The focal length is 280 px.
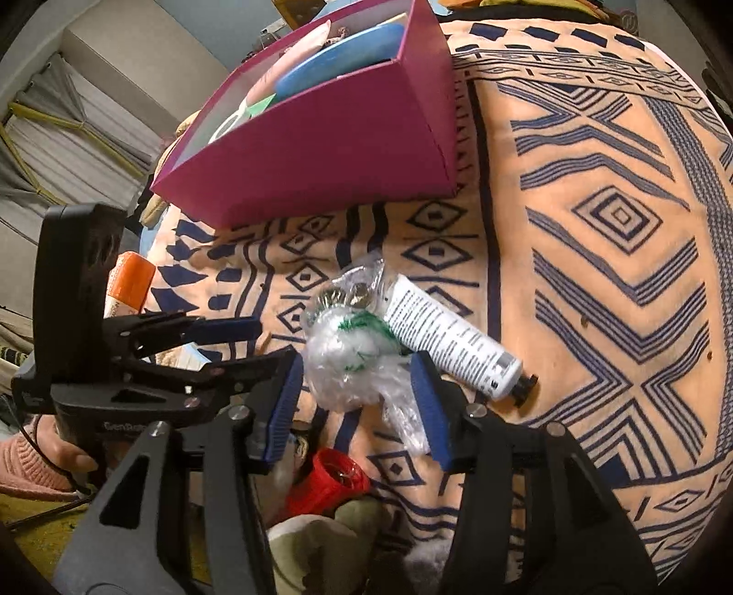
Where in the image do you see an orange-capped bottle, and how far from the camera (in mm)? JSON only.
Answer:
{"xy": [131, 279], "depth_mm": 351}

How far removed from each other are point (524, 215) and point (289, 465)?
0.648 feet

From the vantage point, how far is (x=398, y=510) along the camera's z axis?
4.70 inches

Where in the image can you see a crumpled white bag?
(341, 366)

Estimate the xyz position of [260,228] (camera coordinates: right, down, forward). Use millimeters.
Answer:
(-94, -59, 264)

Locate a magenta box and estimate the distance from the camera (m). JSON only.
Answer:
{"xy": [321, 151], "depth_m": 0.155}

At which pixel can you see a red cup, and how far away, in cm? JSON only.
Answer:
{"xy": [328, 481], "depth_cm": 11.8}

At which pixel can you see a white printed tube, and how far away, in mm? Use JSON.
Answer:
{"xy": [454, 334], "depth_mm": 130}

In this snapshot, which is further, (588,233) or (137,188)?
(137,188)

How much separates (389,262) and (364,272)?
16 millimetres

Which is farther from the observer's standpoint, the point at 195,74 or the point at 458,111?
the point at 195,74

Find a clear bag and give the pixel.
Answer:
(353,286)

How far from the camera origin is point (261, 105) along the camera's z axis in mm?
248

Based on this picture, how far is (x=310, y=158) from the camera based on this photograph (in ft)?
0.531

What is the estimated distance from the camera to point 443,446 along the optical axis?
66 millimetres

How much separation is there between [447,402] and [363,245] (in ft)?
0.404

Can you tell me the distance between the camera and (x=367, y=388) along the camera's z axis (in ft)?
0.404

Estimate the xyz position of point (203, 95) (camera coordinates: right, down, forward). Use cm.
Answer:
(-134.7, -169.7, 179.8)

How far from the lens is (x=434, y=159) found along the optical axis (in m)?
0.141

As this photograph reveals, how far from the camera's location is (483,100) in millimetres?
187

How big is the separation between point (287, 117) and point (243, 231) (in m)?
0.172

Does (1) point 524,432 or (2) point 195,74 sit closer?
(1) point 524,432

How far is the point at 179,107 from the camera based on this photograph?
1.651 metres
